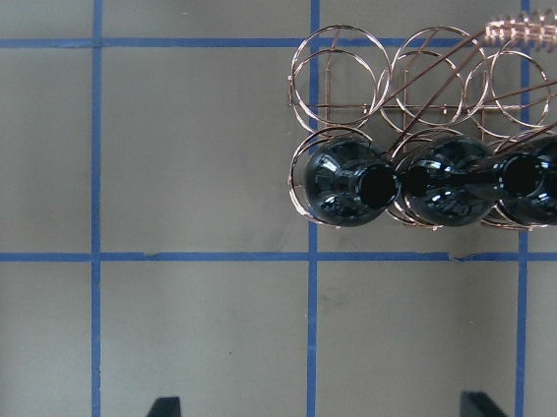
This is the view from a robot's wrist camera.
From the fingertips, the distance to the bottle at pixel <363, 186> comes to 13.9 cm.
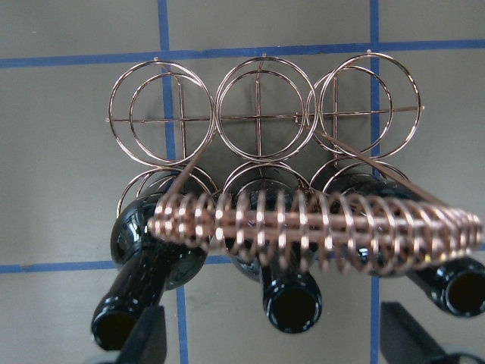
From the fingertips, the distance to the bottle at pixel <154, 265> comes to 6.9 cm.
